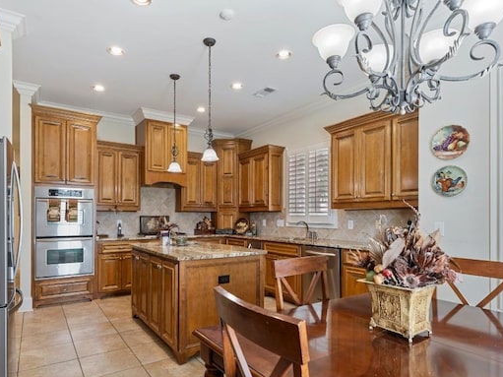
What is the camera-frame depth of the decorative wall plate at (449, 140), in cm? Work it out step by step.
Edge pixels: (430, 142), (469, 142)
Actual size across the view ≈ 33.9 cm
Apparent size = 469 − 430 = 39 px
Focal length ≈ 320 px
Depth = focal length × actual size / apparent size = 320 × 33.9 / 39 = 278.2 cm
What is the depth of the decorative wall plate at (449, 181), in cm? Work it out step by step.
Edge pixels: (431, 181), (467, 181)
Actual size across the view ≈ 30.7 cm
Apparent size = 467 − 431 = 36 px
Depth = focal length × actual size / apparent size = 320 × 30.7 / 36 = 272.9 cm
